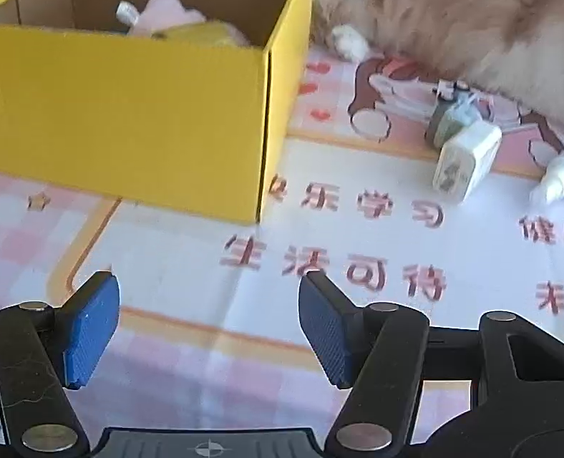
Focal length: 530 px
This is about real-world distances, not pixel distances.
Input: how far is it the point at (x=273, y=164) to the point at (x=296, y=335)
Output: around 4.9 inches
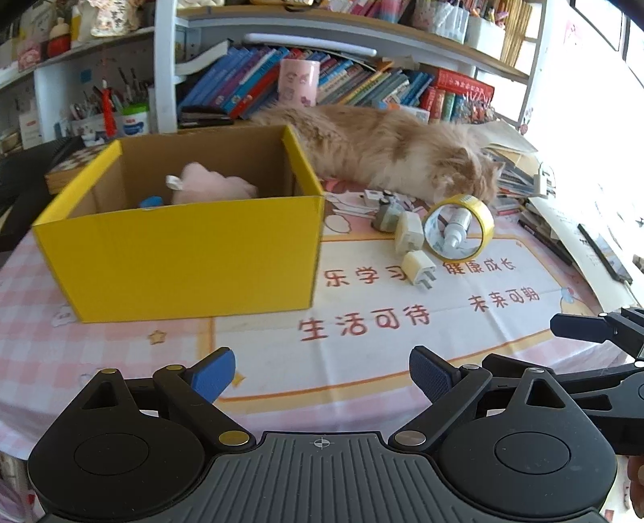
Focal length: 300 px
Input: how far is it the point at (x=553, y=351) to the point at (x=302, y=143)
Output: around 18.7 inches
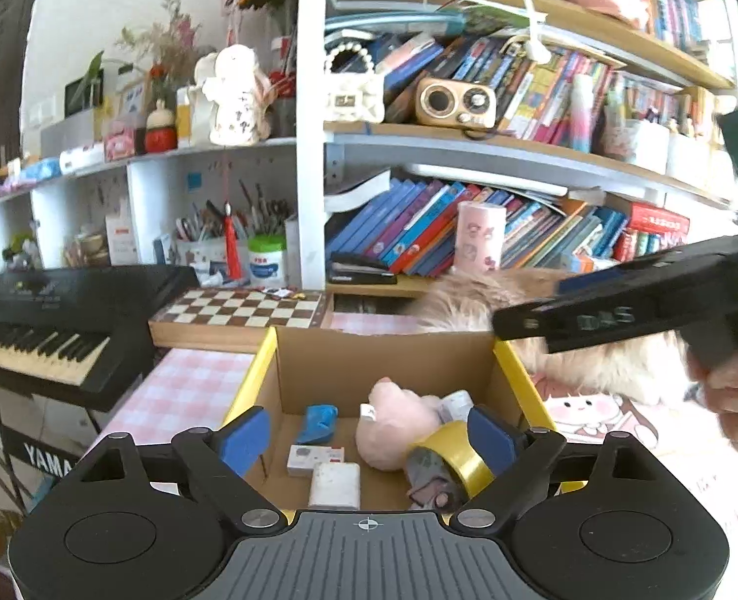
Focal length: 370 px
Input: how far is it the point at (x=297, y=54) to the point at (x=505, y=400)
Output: around 22.2 inches
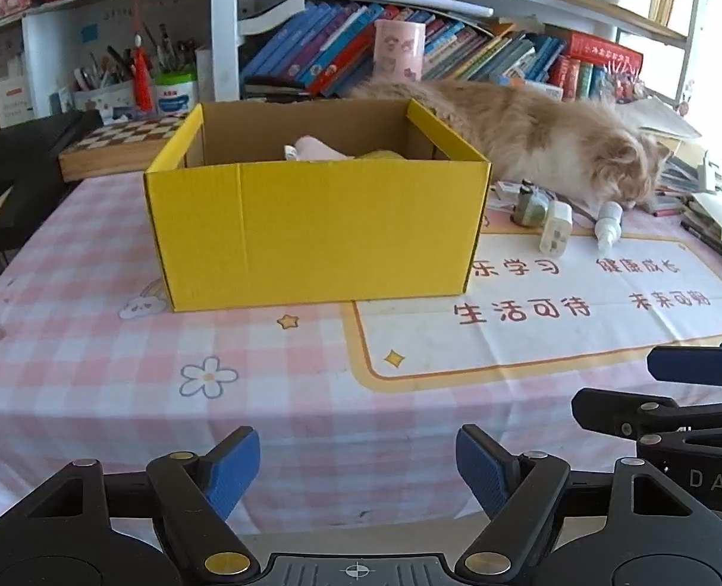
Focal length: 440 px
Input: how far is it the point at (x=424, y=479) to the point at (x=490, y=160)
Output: around 17.5 inches
